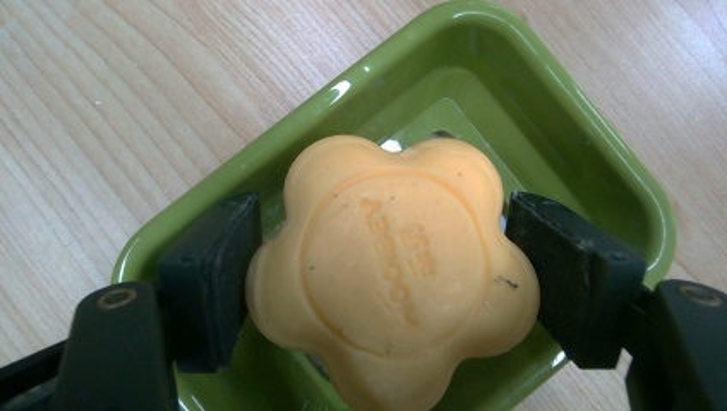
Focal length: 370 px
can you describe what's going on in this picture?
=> a black gripper has its two fingers on either side of a pale orange, flower-shaped object that looks like soap. below it is a shiny green rectangular dish with rounded corners. the dish sits on a light wood-grain surface.
How far is the point at (218,360) from me, looking through this camera? A rough figure will do.
=> 66 mm.
Of the point at (408,250) and the point at (196,166), which has the smaller depth?
=> The point at (408,250).
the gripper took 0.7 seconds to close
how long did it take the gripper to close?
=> 0.7 seconds
How far is the orange soap at (393,274) from where the picture was taken? A rough figure will do.
=> 65 mm.
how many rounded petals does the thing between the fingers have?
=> five
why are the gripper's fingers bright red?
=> they aren't red, they're black
